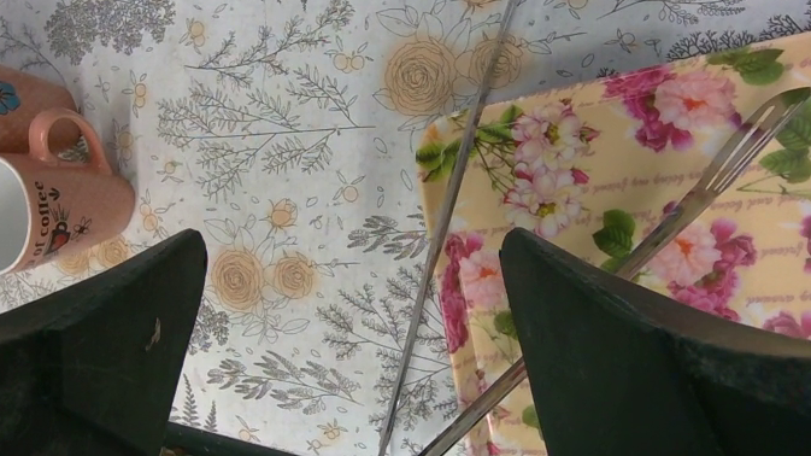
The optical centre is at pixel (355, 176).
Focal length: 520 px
With x right, y down, z forward as the camera axes, give the position of the pink mug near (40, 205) relative to the gripper's fingertips in cm. -> [-17.4, -0.2, 13.7]
